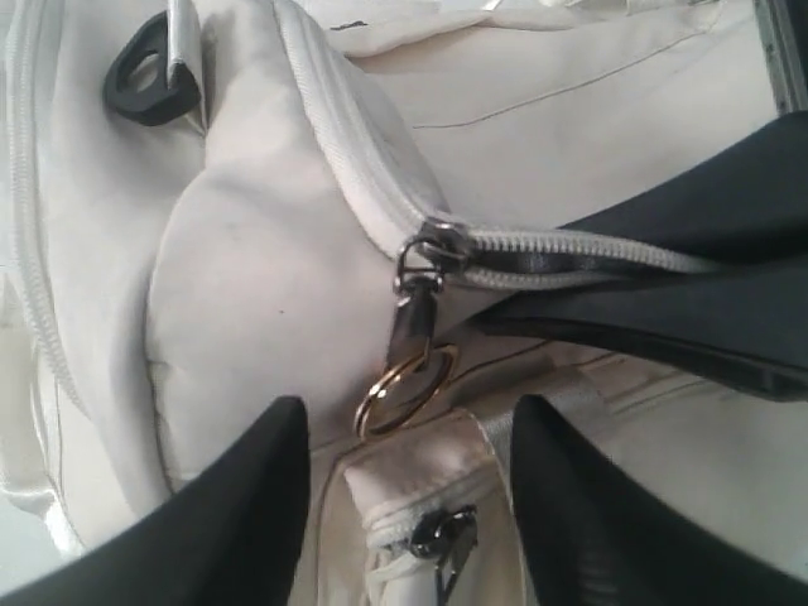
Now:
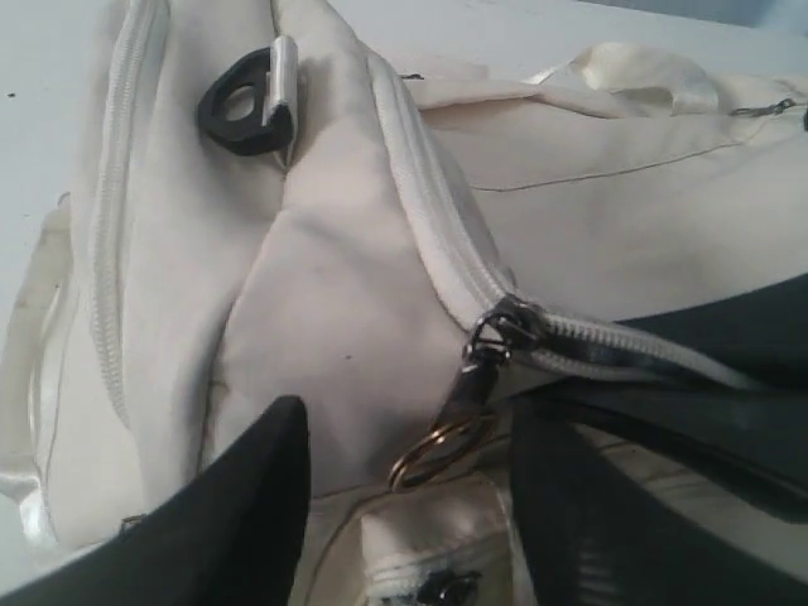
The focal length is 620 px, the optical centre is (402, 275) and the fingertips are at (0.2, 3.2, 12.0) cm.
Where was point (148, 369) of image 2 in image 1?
[87, 360]
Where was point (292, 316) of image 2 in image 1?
[214, 280]
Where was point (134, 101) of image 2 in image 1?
[33, 89]
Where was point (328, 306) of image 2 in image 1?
[251, 263]
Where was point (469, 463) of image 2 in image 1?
[446, 401]
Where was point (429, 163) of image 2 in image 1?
[342, 95]
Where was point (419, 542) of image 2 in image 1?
[407, 485]
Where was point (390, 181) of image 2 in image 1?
[305, 122]
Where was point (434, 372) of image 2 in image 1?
[375, 313]
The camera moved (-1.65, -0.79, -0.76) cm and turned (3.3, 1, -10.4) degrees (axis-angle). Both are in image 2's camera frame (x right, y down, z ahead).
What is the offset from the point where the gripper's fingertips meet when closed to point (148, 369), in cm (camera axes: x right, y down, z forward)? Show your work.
In image 1: (87, 360)
Lens distortion: small
With the camera's turn undone = (87, 360) rotated by (-3.3, -1, 10.4) degrees = (57, 337)
Disparity in x = 57 - 148 = -91 px
Pixels from centre = 57 - 402 = -345 px
Depth = (focal length * move right - pixels from centre * move ahead) / disparity = (620 * (-1.65) - (-345) * (-0.76)) / (-91) = (-1023 - 262.2) / (-91) = -1285.2 / (-91) = 14.1 cm
Right of the camera = (x - centre x) * depth / focal length = (148 - 402) * 14.1 / 620 = -5.8 cm
Down from the camera = (y - centre y) * depth / focal length = (369 - 275) * 14.1 / 620 = 2.1 cm
Offset = (right, down, depth) - fingertips = (-5.8, 2.1, 14.1) - (0.2, 3.2, 12.0) = (-6.0, -1.1, 2.1) cm
Between the fingers? no
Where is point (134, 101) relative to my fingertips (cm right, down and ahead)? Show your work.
In image 1: (33, 89)
Lens distortion: small
With the camera's turn undone = (33, 89) rotated by (-3.3, -1, 10.4) degrees = (62, 62)
Disparity in x = 62 - 134 = -72 px
Pixels from centre = 62 - 402 = -340 px
Depth = (focal length * move right - pixels from centre * move ahead) / disparity = (620 * (-1.65) - (-340) * (-0.76)) / (-72) = (-1023 - 258.4) / (-72) = -1281.4 / (-72) = 17.8 cm
Right of the camera = (x - centre x) * depth / focal length = (134 - 402) * 17.8 / 620 = -7.7 cm
Down from the camera = (y - centre y) * depth / focal length = (101 - 275) * 17.8 / 620 = -5.0 cm
Offset = (right, down, depth) - fingertips = (-7.7, -5.0, 17.8) - (0.2, 3.2, 12.0) = (-7.9, -8.2, 5.8) cm
Between the fingers? no
